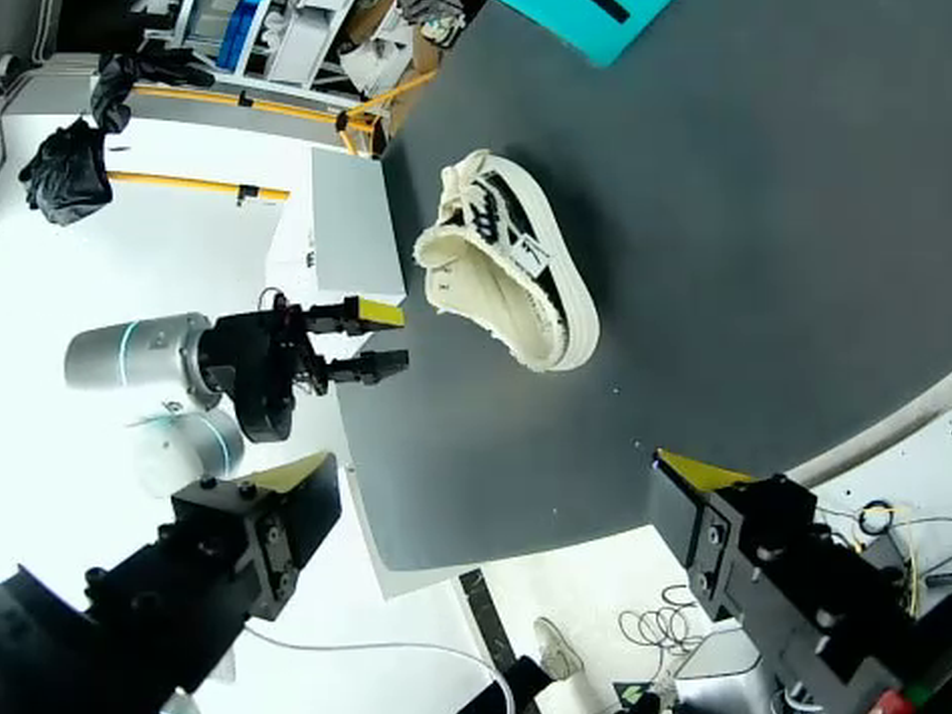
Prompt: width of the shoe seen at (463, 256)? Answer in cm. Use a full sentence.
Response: The shoe seen at (463, 256) has a width of 13.3 cm.

